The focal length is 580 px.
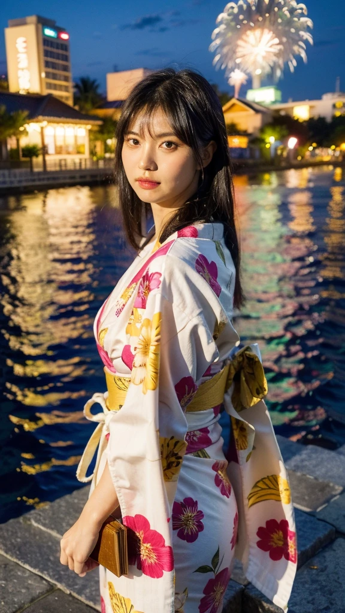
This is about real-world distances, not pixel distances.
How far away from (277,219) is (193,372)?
1975cm

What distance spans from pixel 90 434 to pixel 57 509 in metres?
2.68

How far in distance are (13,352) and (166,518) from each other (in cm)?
630

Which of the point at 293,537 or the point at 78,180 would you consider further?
the point at 78,180

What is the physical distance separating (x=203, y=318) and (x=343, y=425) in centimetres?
460

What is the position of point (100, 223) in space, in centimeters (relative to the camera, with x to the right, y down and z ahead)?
(-240, -275, 1934)

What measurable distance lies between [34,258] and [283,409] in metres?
8.87

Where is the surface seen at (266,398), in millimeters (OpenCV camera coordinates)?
(965, 952, 5996)

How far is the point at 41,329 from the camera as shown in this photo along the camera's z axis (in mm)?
8070

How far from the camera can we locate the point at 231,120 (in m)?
68.0

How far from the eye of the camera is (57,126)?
45812 mm

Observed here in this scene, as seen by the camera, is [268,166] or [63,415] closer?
[63,415]

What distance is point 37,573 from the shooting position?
2.17 m

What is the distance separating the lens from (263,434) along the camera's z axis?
1.66m

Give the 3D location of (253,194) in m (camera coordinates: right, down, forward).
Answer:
(4.31, -5.93, 30.94)

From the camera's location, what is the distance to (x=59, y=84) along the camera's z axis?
7144 centimetres

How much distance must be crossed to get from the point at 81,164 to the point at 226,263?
3945 centimetres

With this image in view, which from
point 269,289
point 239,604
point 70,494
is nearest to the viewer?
point 239,604

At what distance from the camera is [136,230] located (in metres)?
1.91

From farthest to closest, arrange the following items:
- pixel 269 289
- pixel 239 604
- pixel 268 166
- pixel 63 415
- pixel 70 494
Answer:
pixel 268 166 > pixel 269 289 > pixel 63 415 > pixel 70 494 > pixel 239 604

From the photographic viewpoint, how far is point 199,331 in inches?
49.2

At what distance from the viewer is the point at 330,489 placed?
2670 mm
